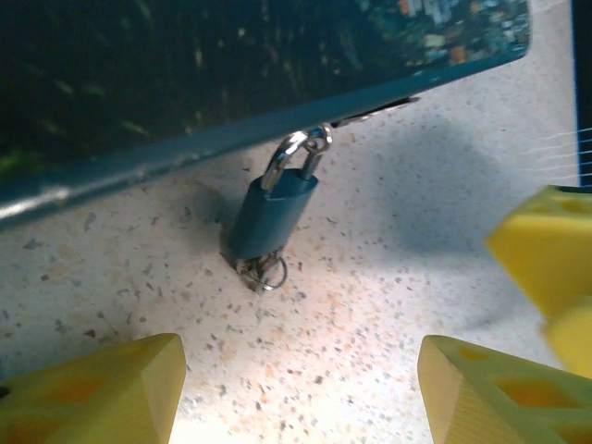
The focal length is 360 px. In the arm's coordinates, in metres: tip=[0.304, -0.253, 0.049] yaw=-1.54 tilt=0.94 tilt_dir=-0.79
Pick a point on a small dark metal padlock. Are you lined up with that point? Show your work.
Small dark metal padlock: pixel (278, 196)
Where the gripper would land if it went straight down: (223, 332)
Offset right in the image ≈ -0.006 m, ignoring height (the point only appears right of the landing spot because of the viewpoint)
Offset up in the image ≈ 0.041 m
Image right, in the arm's axes = (cos(yaw), sin(yaw)) = (cos(-1.54), sin(-1.54)) = (0.031, -1.000)
Image up, in the arm's axes = (-sin(yaw), cos(yaw)) = (1.000, 0.031)
Move = offset right · image right + offset up · image up = -0.006 · (0.031, -1.000) + 0.041 · (1.000, 0.031) = (0.041, 0.007) m
Target = tip + move = (0.304, -0.253) + (0.041, 0.007) = (0.345, -0.246) m
Distance to move = √(0.041² + 0.007²) = 0.042 m
Lined up (within 0.02 m)? 0.042 ≥ 0.02, so no
